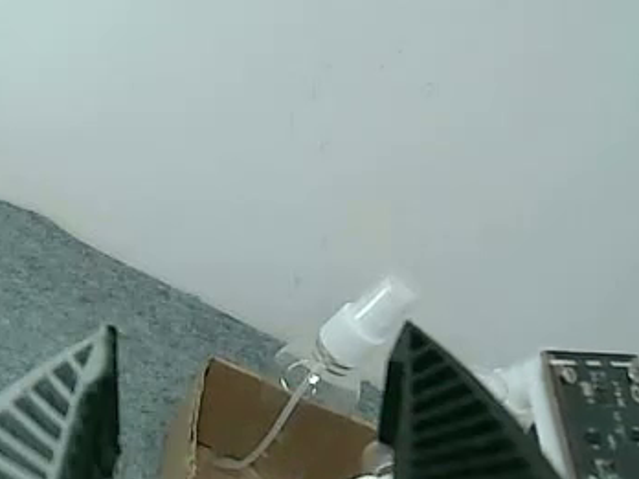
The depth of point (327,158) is 49.0 cm.
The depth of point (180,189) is 51.2 cm.
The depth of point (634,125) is 46.2 cm.
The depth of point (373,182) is 49.5 cm.
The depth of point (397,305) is 35.0 cm.
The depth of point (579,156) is 47.4 cm.
